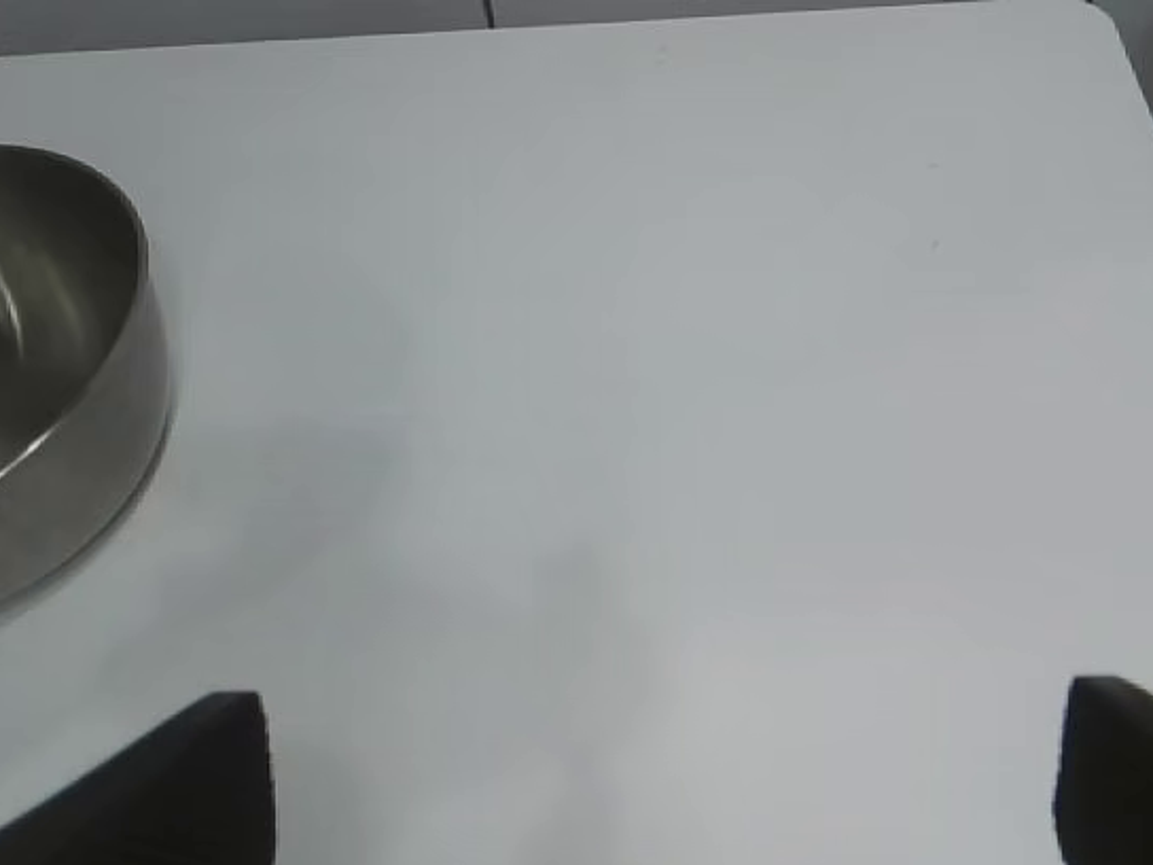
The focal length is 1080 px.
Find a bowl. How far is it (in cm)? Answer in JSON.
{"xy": [56, 433], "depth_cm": 33.2}
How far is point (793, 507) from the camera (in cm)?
40.6
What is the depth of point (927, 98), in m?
0.563
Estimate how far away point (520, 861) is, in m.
0.327
